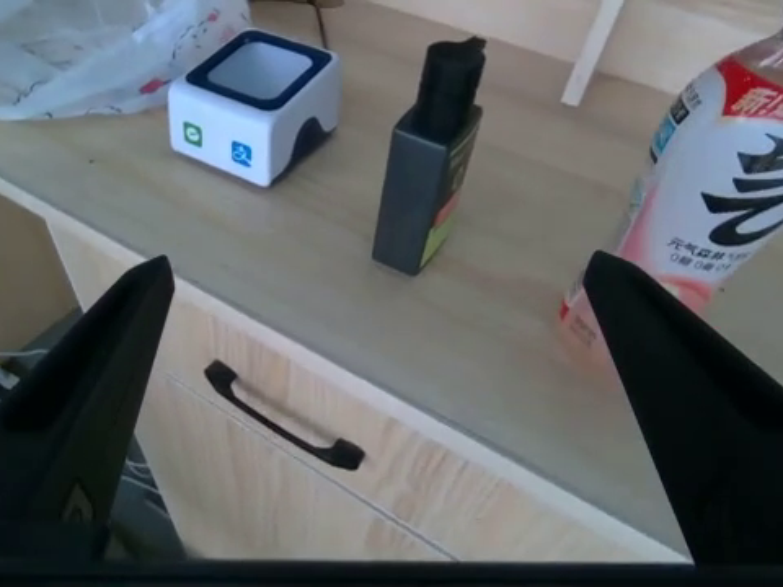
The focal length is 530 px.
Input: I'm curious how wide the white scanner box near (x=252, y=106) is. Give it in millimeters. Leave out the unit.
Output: 130
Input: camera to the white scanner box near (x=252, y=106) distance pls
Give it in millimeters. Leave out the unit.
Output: 377
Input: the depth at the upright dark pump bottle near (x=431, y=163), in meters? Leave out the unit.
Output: 0.287
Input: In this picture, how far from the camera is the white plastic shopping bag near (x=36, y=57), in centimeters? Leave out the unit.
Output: 50.6
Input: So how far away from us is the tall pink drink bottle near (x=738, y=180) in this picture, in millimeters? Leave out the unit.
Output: 204
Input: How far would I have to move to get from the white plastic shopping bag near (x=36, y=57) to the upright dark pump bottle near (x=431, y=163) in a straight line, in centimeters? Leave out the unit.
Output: 43.8
